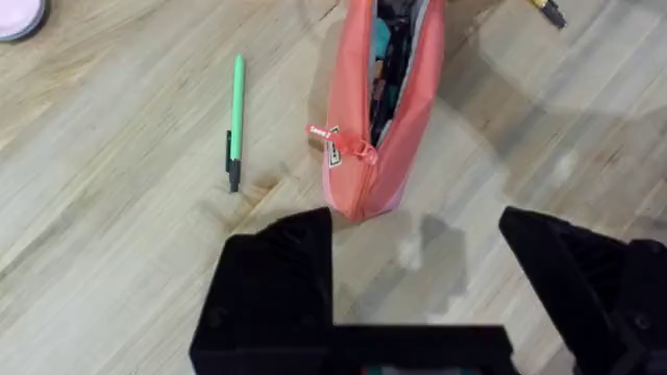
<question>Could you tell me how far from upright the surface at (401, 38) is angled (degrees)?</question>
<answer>60</answer>
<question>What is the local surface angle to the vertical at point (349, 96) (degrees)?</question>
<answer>23</answer>
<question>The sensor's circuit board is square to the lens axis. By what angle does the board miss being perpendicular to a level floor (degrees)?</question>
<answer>81</answer>
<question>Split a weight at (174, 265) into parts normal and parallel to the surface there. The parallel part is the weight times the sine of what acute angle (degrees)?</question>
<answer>0</answer>
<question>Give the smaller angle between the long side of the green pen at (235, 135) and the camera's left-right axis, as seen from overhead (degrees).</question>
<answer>89</answer>
